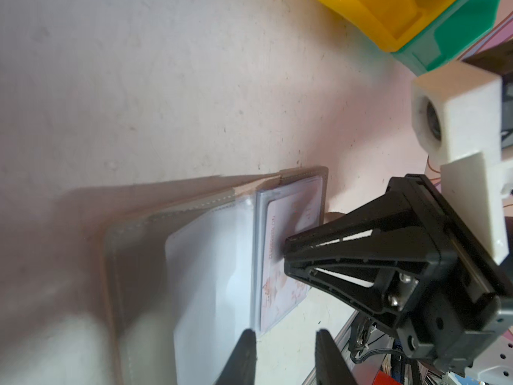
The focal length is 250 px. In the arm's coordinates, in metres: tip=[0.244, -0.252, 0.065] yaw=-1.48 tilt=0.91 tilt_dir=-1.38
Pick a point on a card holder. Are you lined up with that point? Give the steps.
Card holder: pixel (140, 277)
Going straight down, the gripper lands at: (196, 286)
Error right in the picture ≈ -0.022 m
Error up in the picture ≈ 0.018 m
Picture right, in the arm's axes = (cos(yaw), sin(yaw)) = (cos(-1.48), sin(-1.48)) = (0.091, -0.996)
Picture up, in the arm's axes = (-sin(yaw), cos(yaw)) = (0.996, 0.091)
Move = error right × picture right + error up × picture up = -0.022 × (0.091, -0.996) + 0.018 × (0.996, 0.091) = (0.016, 0.024) m
Target = tip + move = (0.244, -0.252) + (0.016, 0.024) = (0.260, -0.228) m
Length of the move = √(0.016² + 0.024²) = 0.029 m
Lined up (within 0.02 m)? 0.029 ≥ 0.02, so no
